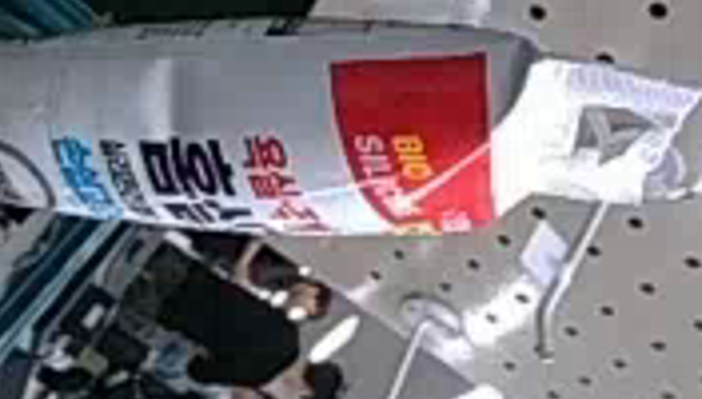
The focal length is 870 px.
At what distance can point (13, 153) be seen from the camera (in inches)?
4.69

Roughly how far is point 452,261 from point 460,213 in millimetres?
319

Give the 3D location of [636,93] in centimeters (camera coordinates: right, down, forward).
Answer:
(3.3, -1.2, 9.9)

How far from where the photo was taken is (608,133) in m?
0.10

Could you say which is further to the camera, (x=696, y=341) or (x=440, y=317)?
(x=440, y=317)

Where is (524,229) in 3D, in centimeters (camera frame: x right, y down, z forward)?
(7.6, 1.3, 38.2)

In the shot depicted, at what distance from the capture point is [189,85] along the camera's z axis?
113 millimetres

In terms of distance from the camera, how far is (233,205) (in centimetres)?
11.5

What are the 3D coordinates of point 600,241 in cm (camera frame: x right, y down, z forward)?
(10.5, 1.7, 36.6)

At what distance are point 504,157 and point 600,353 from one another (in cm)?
34.7

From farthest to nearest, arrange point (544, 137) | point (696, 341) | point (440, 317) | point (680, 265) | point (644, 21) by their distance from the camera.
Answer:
point (440, 317), point (696, 341), point (680, 265), point (644, 21), point (544, 137)

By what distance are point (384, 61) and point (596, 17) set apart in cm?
20.1

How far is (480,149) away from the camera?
0.334 feet

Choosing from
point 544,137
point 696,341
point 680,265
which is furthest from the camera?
point 696,341

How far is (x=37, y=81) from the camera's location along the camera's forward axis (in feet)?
0.39

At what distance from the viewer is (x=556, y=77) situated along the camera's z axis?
0.10 m

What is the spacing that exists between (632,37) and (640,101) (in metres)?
0.20

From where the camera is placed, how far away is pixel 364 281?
0.47 metres

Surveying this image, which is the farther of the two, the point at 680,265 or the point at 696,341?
the point at 696,341

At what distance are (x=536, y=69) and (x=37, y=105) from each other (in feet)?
0.22

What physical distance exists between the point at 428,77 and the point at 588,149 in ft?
0.07

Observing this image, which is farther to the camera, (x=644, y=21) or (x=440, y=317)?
(x=440, y=317)

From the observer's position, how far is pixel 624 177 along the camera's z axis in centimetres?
10.2
